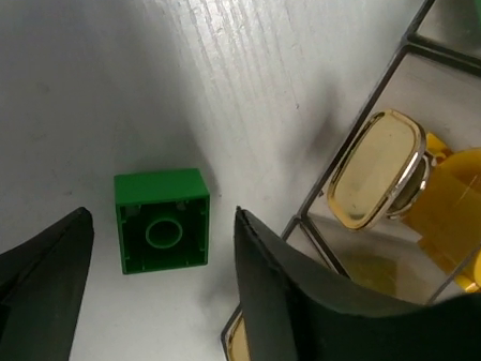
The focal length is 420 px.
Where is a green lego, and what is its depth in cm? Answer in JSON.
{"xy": [162, 206], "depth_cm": 14.7}
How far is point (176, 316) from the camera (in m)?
0.201
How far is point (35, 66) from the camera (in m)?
0.134
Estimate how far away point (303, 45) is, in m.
0.145
